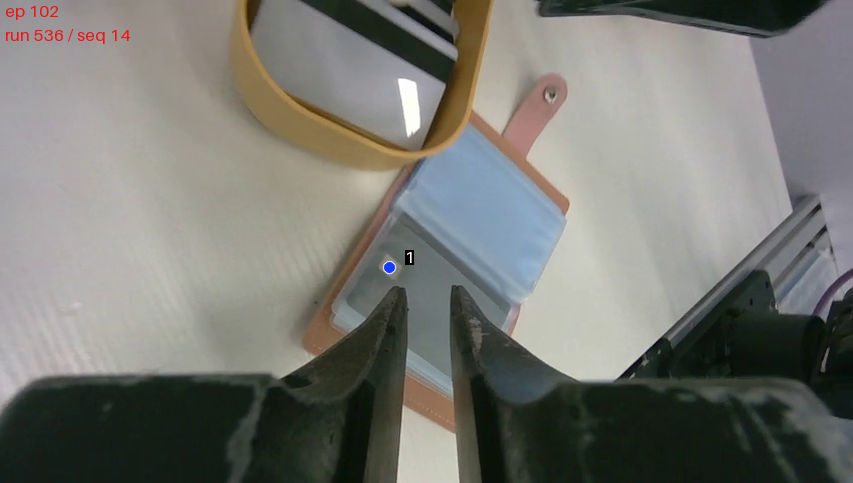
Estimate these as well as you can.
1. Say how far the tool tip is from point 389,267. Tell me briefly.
It's 6.8 centimetres.
